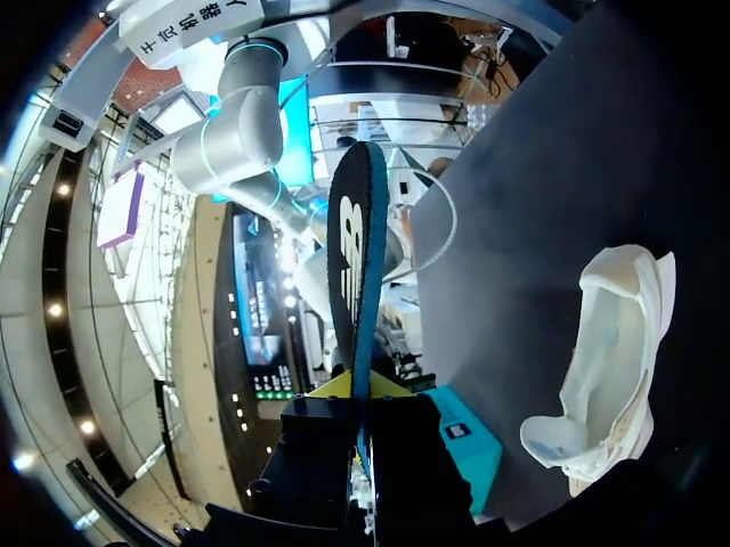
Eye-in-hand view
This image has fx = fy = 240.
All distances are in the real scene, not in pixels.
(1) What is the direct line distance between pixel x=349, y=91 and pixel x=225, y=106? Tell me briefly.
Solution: 1.57 meters or so.
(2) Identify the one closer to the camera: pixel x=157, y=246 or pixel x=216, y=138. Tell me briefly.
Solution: That would be pixel x=216, y=138.
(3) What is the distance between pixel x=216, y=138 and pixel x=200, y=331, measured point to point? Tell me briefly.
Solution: About 6.14 meters, straight-line.
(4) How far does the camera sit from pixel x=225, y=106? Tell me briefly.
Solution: That's 0.24 meters.
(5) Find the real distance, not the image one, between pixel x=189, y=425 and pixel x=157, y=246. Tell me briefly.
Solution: I'd say 4.32 meters.
